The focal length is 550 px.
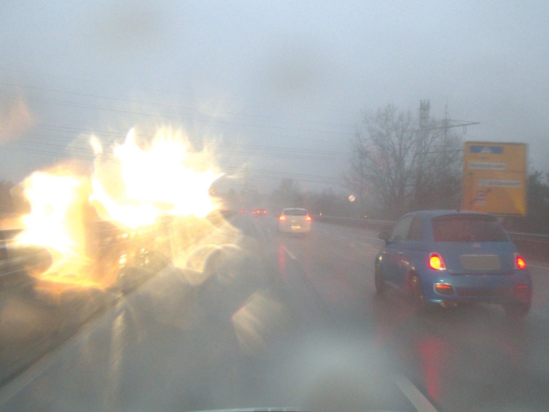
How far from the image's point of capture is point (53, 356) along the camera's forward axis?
18.3 ft

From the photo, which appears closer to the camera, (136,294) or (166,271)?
(136,294)

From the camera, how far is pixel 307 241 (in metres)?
27.3

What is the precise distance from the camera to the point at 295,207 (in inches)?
1075

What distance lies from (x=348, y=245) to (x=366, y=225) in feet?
8.50

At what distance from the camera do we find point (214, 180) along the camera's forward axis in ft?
175

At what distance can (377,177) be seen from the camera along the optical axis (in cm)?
5397

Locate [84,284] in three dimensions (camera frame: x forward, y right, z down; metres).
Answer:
(10.35, -3.57, 1.39)

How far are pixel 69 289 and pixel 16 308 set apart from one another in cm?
203

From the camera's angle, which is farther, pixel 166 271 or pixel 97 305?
pixel 166 271

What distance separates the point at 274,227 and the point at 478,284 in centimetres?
2077

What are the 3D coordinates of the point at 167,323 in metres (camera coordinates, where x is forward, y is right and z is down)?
(7.17, -1.39, 1.45)

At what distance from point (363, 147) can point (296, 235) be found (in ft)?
94.1

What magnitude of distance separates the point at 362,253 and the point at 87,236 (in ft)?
135

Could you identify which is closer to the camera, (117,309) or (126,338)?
(126,338)

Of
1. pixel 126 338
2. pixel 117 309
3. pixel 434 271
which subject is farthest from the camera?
pixel 117 309

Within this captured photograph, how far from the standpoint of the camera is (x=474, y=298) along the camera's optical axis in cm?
663

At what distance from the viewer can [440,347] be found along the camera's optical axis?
657cm

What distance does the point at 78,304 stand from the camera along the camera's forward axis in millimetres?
8667

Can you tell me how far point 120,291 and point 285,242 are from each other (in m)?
17.7

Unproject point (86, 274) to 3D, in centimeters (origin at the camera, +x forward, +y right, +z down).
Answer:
(1051, -357, 124)

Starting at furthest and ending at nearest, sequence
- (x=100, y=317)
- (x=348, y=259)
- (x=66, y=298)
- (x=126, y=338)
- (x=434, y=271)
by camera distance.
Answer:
(x=348, y=259), (x=66, y=298), (x=100, y=317), (x=434, y=271), (x=126, y=338)

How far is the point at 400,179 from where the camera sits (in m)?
27.2
